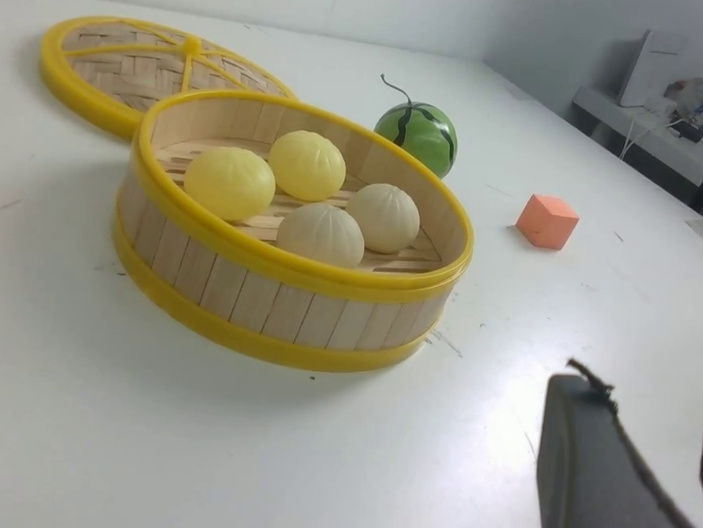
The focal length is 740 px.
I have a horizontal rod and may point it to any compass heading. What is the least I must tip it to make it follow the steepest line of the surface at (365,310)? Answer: 89 deg
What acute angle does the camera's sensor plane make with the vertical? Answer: 31 deg
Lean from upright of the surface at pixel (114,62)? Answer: 76 deg
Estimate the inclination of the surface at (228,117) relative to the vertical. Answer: 5 deg
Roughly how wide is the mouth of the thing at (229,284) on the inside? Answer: 21.3 centimeters
